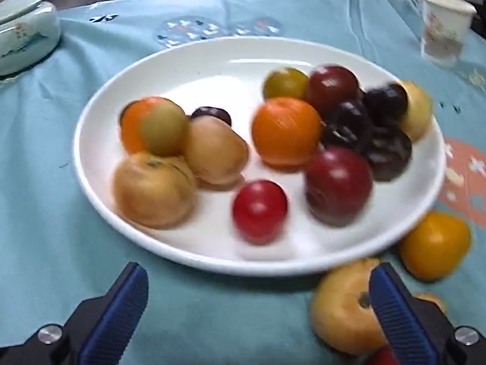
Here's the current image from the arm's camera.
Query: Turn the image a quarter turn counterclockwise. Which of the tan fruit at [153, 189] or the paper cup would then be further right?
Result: the tan fruit
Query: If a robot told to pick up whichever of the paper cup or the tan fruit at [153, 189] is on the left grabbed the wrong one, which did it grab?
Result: the paper cup
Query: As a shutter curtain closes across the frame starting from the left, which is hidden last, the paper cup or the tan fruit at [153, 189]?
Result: the paper cup
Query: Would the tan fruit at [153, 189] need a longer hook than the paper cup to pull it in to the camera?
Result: no
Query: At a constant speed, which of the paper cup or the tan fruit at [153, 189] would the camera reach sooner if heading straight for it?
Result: the tan fruit
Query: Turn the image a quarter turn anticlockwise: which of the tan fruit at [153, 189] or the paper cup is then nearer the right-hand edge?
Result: the tan fruit
